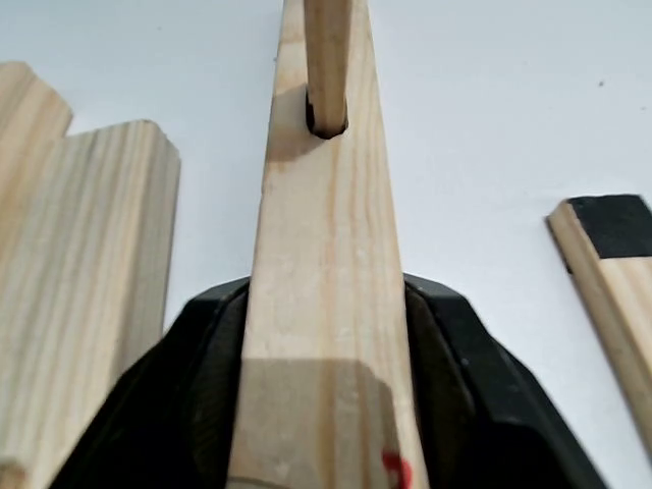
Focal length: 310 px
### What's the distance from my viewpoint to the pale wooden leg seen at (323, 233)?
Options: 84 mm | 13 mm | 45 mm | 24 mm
84 mm

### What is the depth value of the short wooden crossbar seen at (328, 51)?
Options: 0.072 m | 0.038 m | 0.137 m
0.072 m

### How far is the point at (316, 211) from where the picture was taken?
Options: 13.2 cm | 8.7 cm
8.7 cm

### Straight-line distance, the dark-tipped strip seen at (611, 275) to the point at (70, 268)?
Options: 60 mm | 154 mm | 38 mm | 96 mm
154 mm

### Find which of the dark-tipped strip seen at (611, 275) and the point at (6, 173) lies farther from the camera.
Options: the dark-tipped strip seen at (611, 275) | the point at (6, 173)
the point at (6, 173)

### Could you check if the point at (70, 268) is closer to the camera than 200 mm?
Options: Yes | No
Yes

